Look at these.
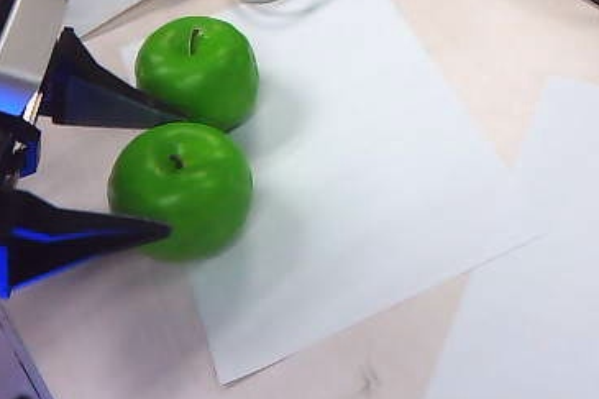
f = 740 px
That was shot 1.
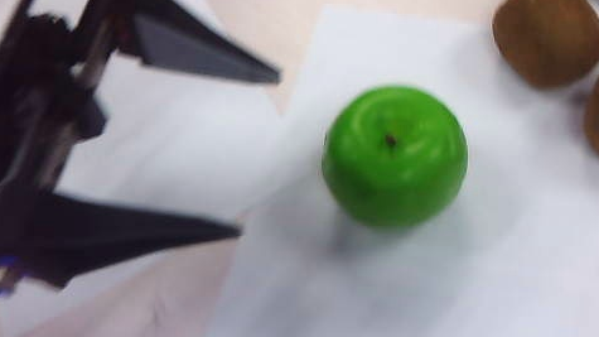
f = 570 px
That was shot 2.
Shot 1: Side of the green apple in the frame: left.
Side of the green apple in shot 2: right.
